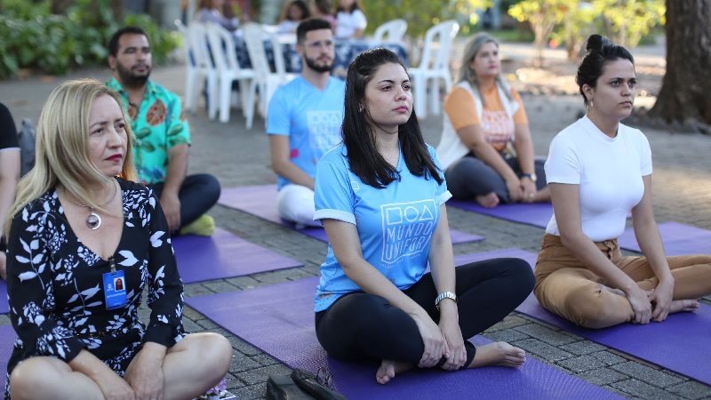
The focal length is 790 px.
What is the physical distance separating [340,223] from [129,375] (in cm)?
89

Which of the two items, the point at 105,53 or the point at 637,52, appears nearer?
the point at 105,53

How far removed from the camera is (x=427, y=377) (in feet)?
9.46

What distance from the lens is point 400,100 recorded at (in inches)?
113

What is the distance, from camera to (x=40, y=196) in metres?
2.39

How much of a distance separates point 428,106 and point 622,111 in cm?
845

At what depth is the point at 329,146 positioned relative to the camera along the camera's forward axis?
5336mm

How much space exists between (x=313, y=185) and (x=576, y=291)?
2.27 metres

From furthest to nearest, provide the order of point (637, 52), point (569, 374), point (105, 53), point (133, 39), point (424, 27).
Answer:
point (637, 52)
point (105, 53)
point (424, 27)
point (133, 39)
point (569, 374)

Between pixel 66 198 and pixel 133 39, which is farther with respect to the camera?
pixel 133 39

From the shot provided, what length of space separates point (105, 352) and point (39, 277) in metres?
0.33

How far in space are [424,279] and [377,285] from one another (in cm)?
34

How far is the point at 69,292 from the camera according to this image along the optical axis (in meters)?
2.40

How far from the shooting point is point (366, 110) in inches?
116

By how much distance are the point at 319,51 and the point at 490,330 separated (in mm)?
2458

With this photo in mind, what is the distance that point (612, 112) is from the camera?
346cm

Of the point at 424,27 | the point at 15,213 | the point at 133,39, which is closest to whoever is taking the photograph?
the point at 15,213

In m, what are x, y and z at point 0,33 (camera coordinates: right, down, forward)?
(-6.39, -3.00, 14.28)

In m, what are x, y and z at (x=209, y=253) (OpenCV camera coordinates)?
(-0.87, 0.32, 4.72)

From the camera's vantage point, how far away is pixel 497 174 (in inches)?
239

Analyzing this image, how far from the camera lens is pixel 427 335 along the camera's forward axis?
2.73m

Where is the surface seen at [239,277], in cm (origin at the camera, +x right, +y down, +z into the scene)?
(-63, 42, 429)

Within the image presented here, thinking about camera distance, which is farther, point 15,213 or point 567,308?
point 567,308
